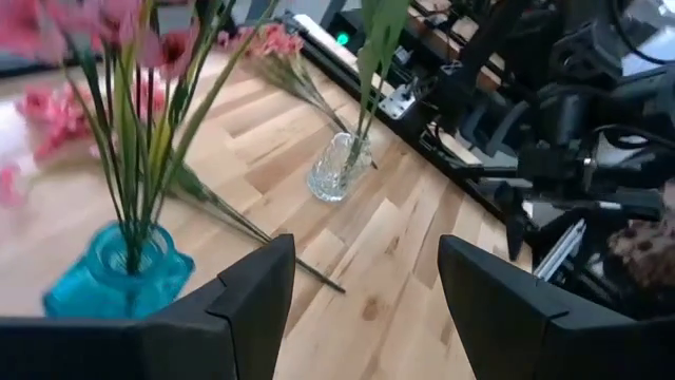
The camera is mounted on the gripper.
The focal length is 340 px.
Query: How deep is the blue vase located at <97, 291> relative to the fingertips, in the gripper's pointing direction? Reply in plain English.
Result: Only counting the approach direction, the blue vase located at <97, 291> is forward of the fingertip plane by 7.6 centimetres.
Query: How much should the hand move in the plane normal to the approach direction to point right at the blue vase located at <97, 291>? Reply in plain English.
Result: To center the blue vase located at <97, 291> on the tool axis, the gripper moves 15.8 centimetres left and 7.1 centimetres down.
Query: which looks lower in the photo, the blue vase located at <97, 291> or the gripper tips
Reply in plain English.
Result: The blue vase located at <97, 291> is lower in the photo.
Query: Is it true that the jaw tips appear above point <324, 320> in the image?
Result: Yes.
